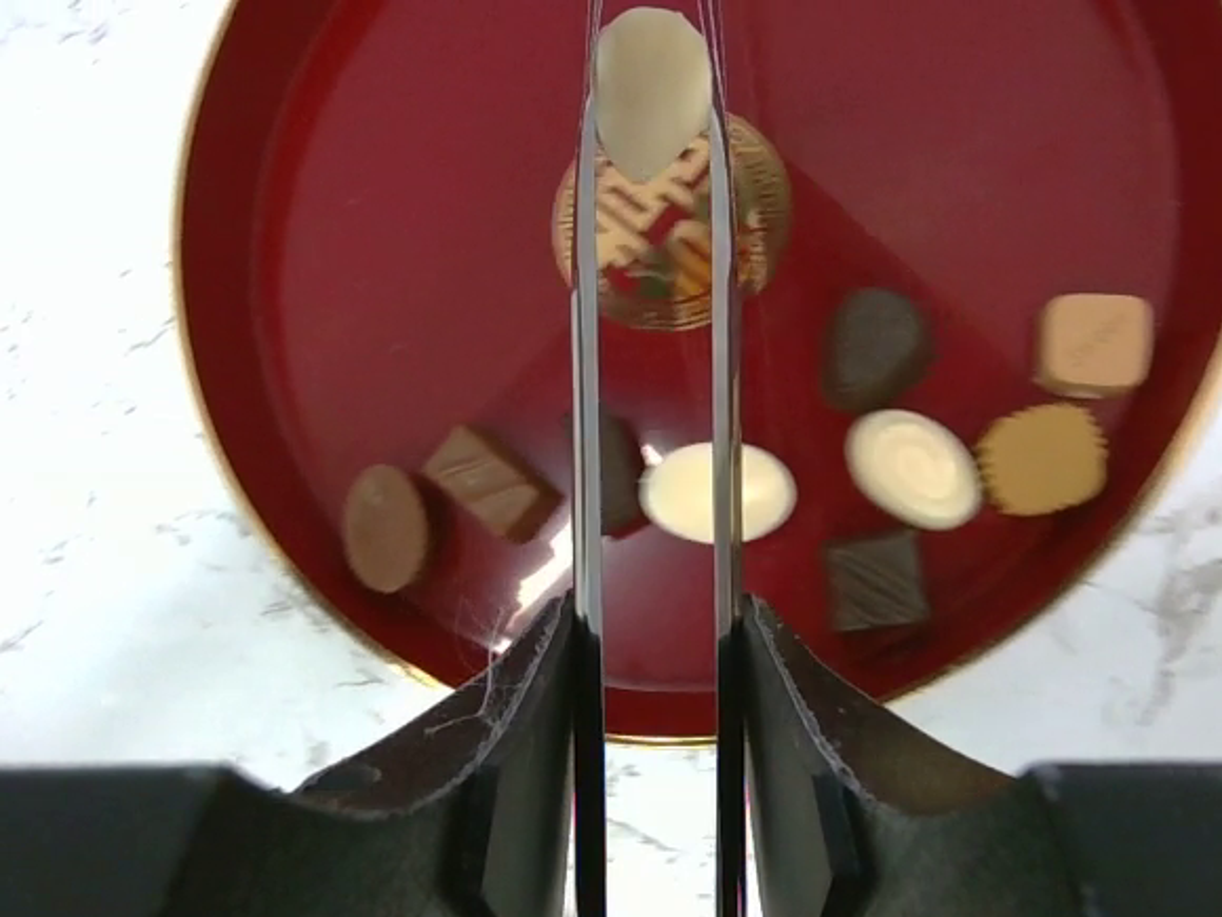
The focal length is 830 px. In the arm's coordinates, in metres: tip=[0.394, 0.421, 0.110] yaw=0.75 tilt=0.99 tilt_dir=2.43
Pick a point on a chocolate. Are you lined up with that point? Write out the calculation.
Chocolate: pixel (877, 357)
Spot straight below the gripper: (712, 616)
Offset right in the picture ~ 0.046 m
Offset up in the picture ~ 0.067 m
Picture right, in the arm's axes = (cos(yaw), sin(yaw)) = (cos(0.75), sin(0.75)) = (0.732, 0.682)
Picture up, in the arm's axes = (-sin(yaw), cos(yaw)) = (-0.682, 0.732)
Move = offset right * picture right + offset up * picture up = 0.046 * (0.732, 0.682) + 0.067 * (-0.682, 0.732) = (-0.012, 0.080) m
Target = tip + move = (0.394, 0.421) + (-0.012, 0.080) = (0.382, 0.501) m
Length of the move = sqrt((-0.012)**2 + 0.080**2) = 0.081 m
Lined up (within 0.02 m)? 0.081 >= 0.02, so no
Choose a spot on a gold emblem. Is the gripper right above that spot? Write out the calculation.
Gold emblem: pixel (654, 226)
Spot straight below the gripper: (712, 616)
Offset right in the picture ~ -0.015 m
Offset up in the picture ~ 0.115 m
Picture right, in the arm's axes = (cos(yaw), sin(yaw)) = (cos(0.75), sin(0.75)) = (0.732, 0.682)
Picture up, in the arm's axes = (-sin(yaw), cos(yaw)) = (-0.682, 0.732)
Move = offset right * picture right + offset up * picture up = -0.015 * (0.732, 0.682) + 0.115 * (-0.682, 0.732) = (-0.089, 0.074) m
Target = tip + move = (0.394, 0.421) + (-0.089, 0.074) = (0.305, 0.495) m
Length of the move = sqrt((-0.089)**2 + 0.074**2) = 0.116 m
Lined up (within 0.02 m)? 0.116 >= 0.02, so no
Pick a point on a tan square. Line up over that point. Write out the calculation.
Tan square: pixel (1092, 336)
Spot straight below the gripper: (712, 616)
Offset right in the picture ~ 0.102 m
Offset up in the picture ~ 0.072 m
Picture right, in the arm's axes = (cos(yaw), sin(yaw)) = (cos(0.75), sin(0.75)) = (0.732, 0.682)
Picture up, in the arm's axes = (-sin(yaw), cos(yaw)) = (-0.682, 0.732)
Move = offset right * picture right + offset up * picture up = 0.102 * (0.732, 0.682) + 0.072 * (-0.682, 0.732) = (0.026, 0.122) m
Target = tip + move = (0.394, 0.421) + (0.026, 0.122) = (0.420, 0.543) m
Length of the move = sqrt(0.026**2 + 0.122**2) = 0.125 m
Already lined up (within 0.02 m)? 0.125 >= 0.02, so no
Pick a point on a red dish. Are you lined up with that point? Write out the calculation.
Red dish: pixel (980, 159)
Spot straight below the gripper: (712, 616)
Offset right in the picture ~ 0.079 m
Offset up in the picture ~ 0.127 m
Picture right, in the arm's axes = (cos(yaw), sin(yaw)) = (cos(0.75), sin(0.75)) = (0.732, 0.682)
Picture up, in the arm's axes = (-sin(yaw), cos(yaw)) = (-0.682, 0.732)
Move = offset right * picture right + offset up * picture up = 0.079 * (0.732, 0.682) + 0.127 * (-0.682, 0.732) = (-0.029, 0.147) m
Target = tip + move = (0.394, 0.421) + (-0.029, 0.147) = (0.365, 0.568) m
Length of the move = sqrt((-0.029)**2 + 0.147**2) = 0.150 m
Lined up (within 0.02 m)? 0.150 >= 0.02, so no
